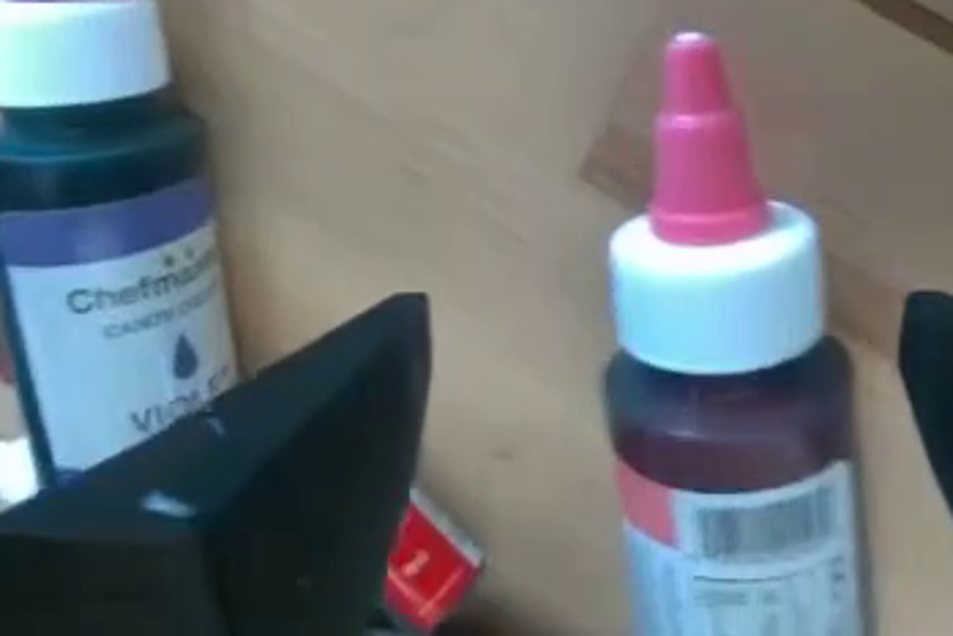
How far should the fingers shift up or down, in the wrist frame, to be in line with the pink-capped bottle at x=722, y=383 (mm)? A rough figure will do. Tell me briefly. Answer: Shift 8 millimetres down to line up.
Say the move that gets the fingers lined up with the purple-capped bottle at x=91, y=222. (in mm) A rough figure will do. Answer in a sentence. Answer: The offset is 89 millimetres to the left and 4 millimetres up.
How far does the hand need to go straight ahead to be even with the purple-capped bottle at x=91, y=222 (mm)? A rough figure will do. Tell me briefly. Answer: 29 millimetres or so.
